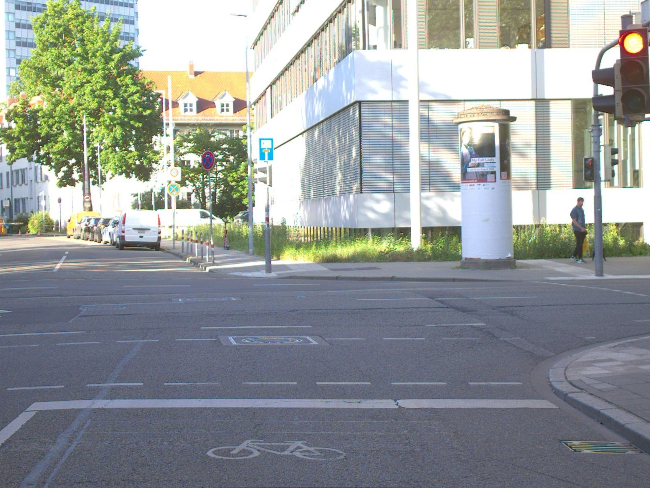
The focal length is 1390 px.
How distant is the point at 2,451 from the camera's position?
9.32 meters

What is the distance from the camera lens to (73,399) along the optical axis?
11.9 m

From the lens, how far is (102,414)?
10881 mm

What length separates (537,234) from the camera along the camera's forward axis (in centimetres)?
4124

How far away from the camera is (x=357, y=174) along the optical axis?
50.6m

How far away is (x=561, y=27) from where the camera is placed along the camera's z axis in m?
47.9

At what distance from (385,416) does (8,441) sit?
2.96m

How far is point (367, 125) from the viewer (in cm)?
4818

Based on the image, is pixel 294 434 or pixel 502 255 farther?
pixel 502 255

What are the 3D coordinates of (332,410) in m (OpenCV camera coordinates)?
(0.06, 1.33, 11.21)

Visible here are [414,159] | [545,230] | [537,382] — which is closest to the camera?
[537,382]

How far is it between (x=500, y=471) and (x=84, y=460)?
103 inches

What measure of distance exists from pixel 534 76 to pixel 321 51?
16201 mm

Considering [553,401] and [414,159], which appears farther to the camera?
[414,159]

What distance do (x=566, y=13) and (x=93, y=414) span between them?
39436mm

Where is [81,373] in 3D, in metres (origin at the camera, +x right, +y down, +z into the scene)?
(-2.41, 1.27, 13.73)

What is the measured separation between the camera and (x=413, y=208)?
47108mm

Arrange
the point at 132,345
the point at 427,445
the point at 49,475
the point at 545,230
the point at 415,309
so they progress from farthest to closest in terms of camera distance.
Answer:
1. the point at 545,230
2. the point at 415,309
3. the point at 132,345
4. the point at 427,445
5. the point at 49,475

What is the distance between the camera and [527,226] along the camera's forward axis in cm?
4198

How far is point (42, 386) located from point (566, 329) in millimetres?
8058

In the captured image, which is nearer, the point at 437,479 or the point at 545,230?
the point at 437,479

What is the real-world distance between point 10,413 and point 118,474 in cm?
303

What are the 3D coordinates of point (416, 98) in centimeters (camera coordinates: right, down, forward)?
(308, -489, 4703)
